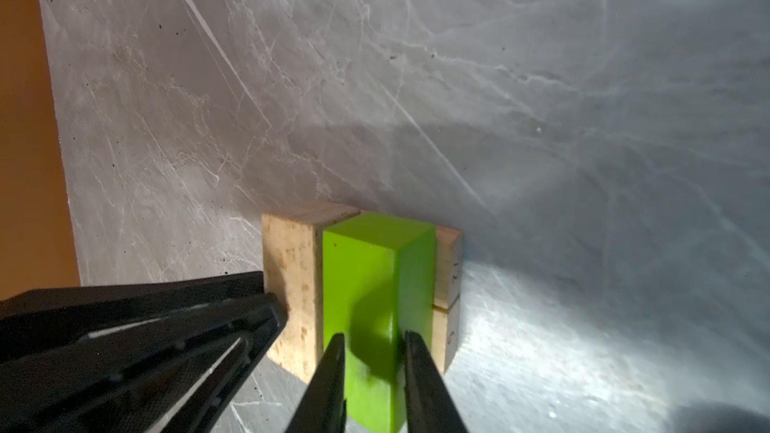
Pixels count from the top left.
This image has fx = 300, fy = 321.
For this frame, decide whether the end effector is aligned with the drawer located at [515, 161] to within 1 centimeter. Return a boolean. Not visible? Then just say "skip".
skip

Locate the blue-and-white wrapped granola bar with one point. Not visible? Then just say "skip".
skip

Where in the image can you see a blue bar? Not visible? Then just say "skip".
skip

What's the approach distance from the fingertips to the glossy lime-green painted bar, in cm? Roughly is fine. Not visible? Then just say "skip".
In the gripper's forward direction, the gap from the tips to the glossy lime-green painted bar measures 1 centimeter.

